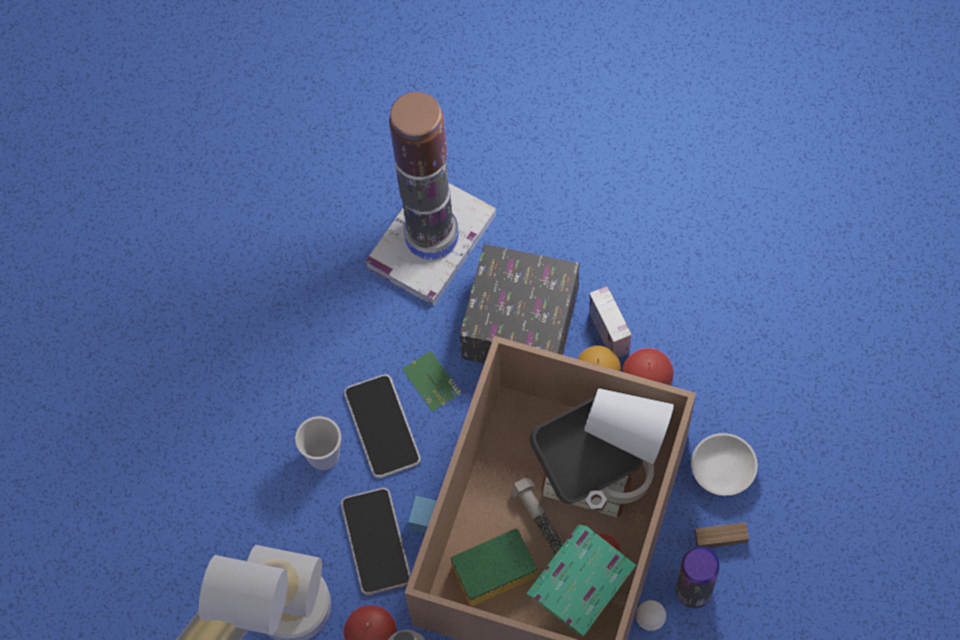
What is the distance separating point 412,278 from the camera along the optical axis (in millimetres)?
2949

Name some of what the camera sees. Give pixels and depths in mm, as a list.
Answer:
- phone (375, 541): 2794 mm
- block (722, 535): 2767 mm

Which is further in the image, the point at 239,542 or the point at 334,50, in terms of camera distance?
the point at 334,50

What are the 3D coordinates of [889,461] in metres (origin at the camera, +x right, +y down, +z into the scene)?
(0.608, 0.210, 2.827)

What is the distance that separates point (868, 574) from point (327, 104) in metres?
1.140

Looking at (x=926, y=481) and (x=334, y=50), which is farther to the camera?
(x=334, y=50)

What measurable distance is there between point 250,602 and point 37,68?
3.877 ft

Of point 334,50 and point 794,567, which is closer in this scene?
point 794,567

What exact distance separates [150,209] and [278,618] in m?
0.867

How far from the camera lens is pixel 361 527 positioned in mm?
2804

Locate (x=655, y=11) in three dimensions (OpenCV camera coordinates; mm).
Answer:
(291, -512, 3160)

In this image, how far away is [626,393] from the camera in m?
2.759

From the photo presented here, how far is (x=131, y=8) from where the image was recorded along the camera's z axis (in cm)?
319.7

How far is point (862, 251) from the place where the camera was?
2969 mm

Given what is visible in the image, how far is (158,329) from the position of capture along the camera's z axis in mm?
2954

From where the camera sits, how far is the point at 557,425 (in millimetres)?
2727

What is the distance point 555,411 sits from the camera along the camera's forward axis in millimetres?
2874

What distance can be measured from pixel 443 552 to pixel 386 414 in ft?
0.769
